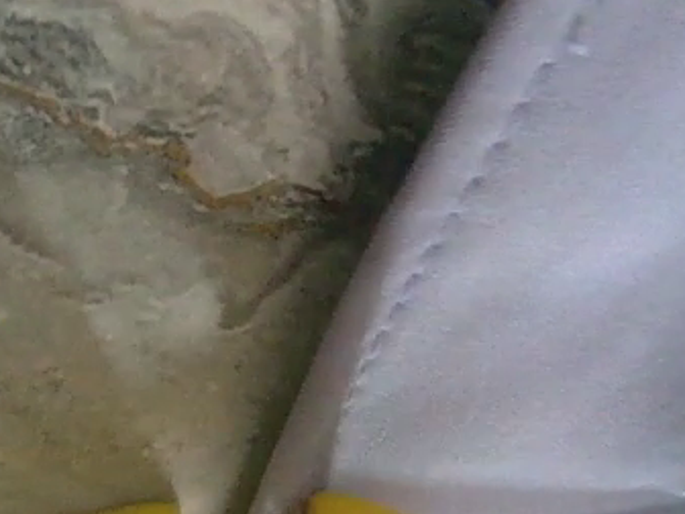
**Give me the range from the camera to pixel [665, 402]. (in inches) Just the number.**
4.2

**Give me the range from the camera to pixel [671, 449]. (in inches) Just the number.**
4.4

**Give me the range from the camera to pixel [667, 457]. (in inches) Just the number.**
4.4

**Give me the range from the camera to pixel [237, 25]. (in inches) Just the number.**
2.4

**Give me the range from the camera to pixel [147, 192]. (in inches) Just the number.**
2.6

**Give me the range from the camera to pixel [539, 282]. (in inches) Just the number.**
3.3

